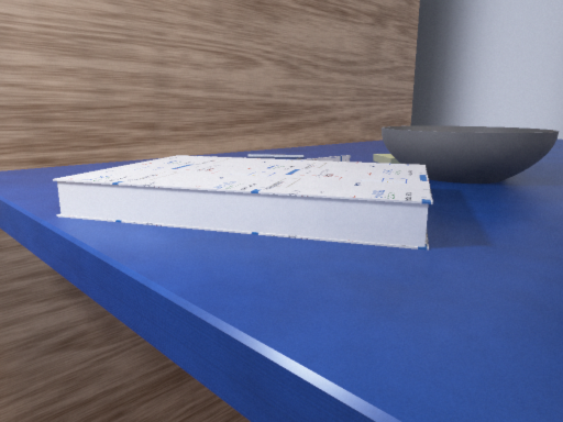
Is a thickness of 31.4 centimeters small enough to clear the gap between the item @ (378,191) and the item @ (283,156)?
no
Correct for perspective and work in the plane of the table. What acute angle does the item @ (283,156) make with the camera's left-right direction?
6°
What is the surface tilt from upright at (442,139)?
10°
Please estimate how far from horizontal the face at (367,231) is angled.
90°
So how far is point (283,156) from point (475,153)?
29.0 centimeters
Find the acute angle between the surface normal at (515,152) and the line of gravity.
63°
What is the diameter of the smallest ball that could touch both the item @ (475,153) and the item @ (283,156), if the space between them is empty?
14.6 centimeters
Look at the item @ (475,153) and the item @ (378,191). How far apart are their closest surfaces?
3.7 centimeters
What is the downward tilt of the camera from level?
13°
